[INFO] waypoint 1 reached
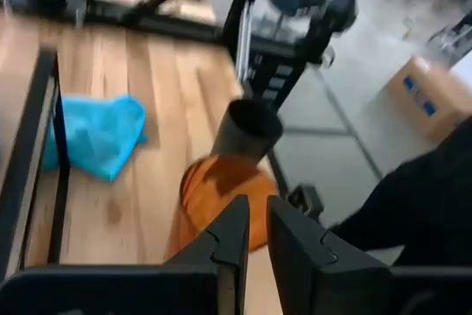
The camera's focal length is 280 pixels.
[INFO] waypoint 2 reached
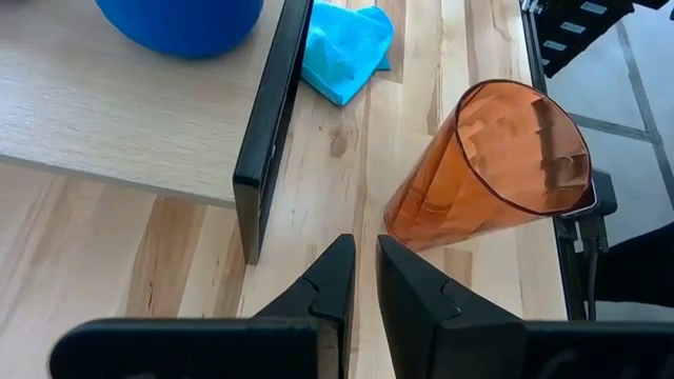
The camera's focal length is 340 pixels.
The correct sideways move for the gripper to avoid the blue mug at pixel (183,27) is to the right.
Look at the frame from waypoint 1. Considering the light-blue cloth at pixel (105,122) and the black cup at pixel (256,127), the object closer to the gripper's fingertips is the black cup.
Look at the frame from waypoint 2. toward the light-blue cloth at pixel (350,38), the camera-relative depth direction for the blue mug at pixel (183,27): farther
